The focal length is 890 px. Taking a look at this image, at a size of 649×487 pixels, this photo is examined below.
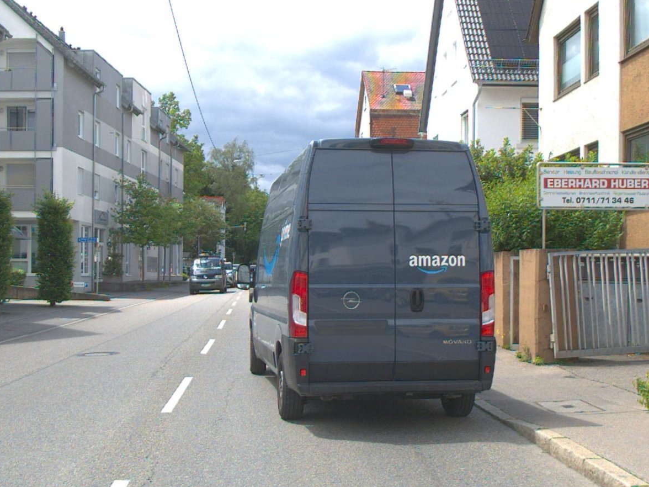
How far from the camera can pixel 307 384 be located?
7982mm

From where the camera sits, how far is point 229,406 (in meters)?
9.95

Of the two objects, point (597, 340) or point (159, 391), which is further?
point (597, 340)

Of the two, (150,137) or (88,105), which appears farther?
(150,137)

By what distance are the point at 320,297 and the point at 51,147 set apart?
39.1 metres

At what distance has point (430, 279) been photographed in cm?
828

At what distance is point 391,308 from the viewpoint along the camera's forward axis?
8.23m

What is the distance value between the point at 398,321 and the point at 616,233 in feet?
28.4

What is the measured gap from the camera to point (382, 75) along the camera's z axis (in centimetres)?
6125

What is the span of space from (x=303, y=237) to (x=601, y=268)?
26.0ft

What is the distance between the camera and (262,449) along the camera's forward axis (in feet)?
25.2

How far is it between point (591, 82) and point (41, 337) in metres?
13.4

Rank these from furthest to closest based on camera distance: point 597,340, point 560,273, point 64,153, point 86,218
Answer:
point 86,218, point 64,153, point 597,340, point 560,273

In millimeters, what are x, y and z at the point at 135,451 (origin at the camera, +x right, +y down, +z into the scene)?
(-1597, 1673, 7440)

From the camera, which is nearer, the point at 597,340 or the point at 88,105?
the point at 597,340

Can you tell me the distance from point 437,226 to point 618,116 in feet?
36.6

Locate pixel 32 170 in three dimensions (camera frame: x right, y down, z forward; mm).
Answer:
(-15108, -3596, 45804)

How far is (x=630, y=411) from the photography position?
29.9ft

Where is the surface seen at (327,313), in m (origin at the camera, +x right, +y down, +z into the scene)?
(0.02, 0.61, 8.11)

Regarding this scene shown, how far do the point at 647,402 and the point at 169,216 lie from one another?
147ft

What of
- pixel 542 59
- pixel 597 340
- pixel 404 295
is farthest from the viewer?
pixel 542 59

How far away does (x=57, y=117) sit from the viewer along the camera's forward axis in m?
44.5

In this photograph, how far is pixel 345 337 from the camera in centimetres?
823
